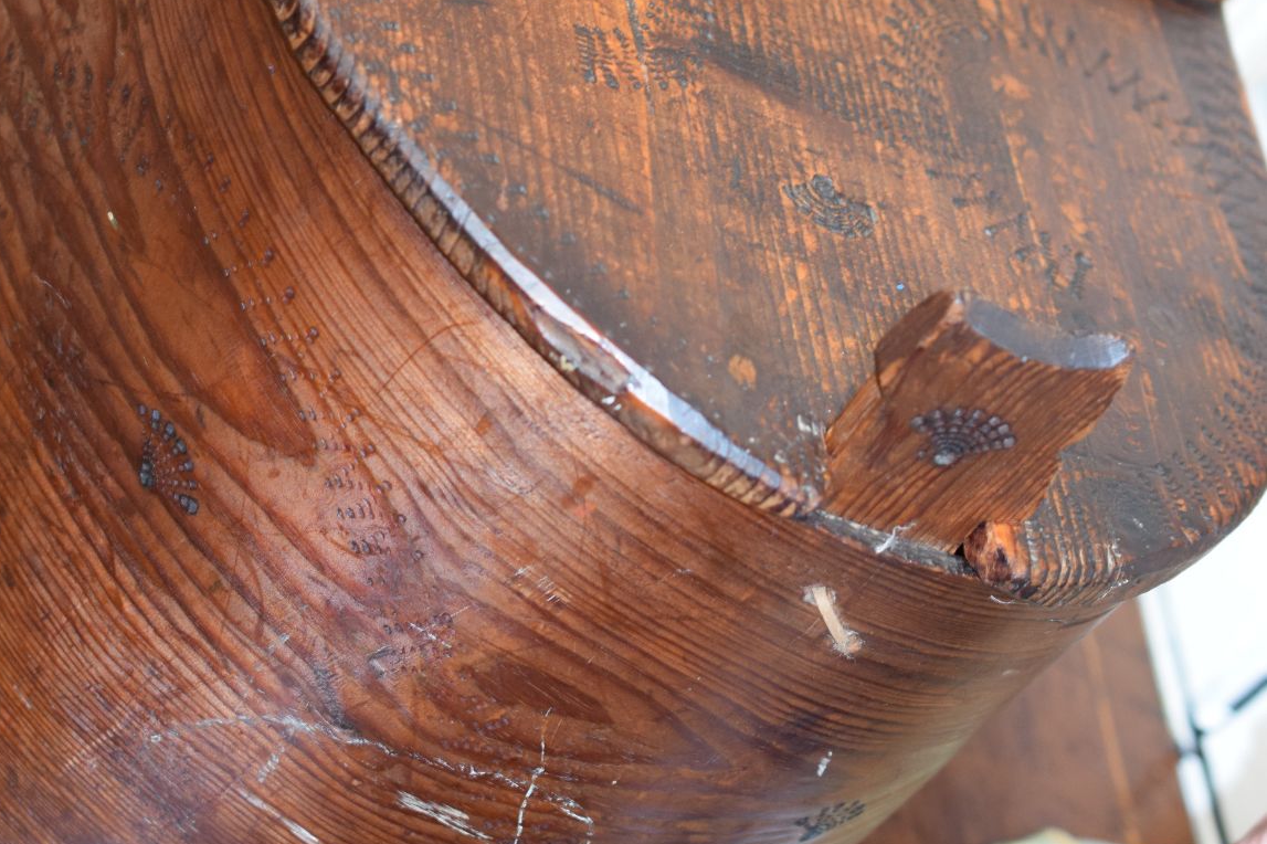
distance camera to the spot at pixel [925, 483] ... 0.51 metres
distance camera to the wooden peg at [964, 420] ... 0.50 metres
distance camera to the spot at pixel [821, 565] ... 0.53 metres
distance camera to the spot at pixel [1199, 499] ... 0.56 metres
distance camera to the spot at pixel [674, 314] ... 0.52 metres
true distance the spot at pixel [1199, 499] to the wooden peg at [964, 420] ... 0.09 metres
